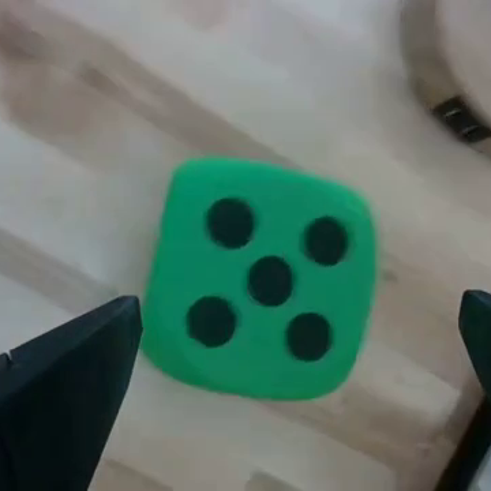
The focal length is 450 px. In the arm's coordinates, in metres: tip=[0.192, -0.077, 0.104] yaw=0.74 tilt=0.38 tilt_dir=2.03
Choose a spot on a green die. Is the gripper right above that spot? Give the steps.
Green die: at (258, 300)
Where the gripper would land: (287, 299)
Offset right in the image ≈ -0.009 m
Offset up in the image ≈ 0.000 m
Image right, in the arm's axes = (cos(yaw), sin(yaw)) = (cos(0.74), sin(0.74)) = (0.738, 0.674)
Image up, in the arm's axes = (-sin(yaw), cos(yaw)) = (-0.674, 0.738)
Move = offset right × image right + offset up × image up = -0.009 × (0.738, 0.674) + 0.000 × (-0.674, 0.738) = (-0.007, -0.006) m
Target = tip + move = (0.192, -0.077) + (-0.007, -0.006) = (0.185, -0.083) m
Distance to move = √((-0.007)² + (-0.006)²) = 0.009 m
Lined up (within 0.02 m)? 0.009 < 0.02, so yes
